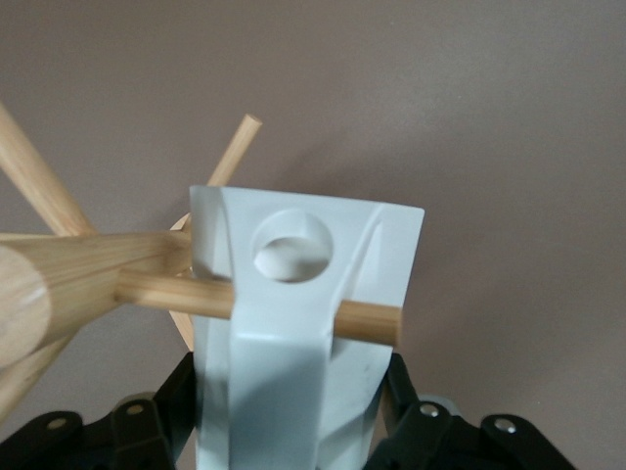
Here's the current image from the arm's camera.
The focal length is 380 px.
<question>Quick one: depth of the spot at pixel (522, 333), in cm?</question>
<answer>41.0 centimeters</answer>
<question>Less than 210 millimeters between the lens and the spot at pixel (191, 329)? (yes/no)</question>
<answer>no</answer>
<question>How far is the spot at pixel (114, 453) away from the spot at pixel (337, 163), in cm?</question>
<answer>32.2 centimeters</answer>
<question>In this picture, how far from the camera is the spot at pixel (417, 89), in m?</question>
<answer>0.386 meters</answer>
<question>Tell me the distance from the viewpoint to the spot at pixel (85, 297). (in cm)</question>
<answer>8.3 centimeters</answer>
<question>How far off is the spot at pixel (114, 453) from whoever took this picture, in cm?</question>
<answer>8.8 centimeters</answer>
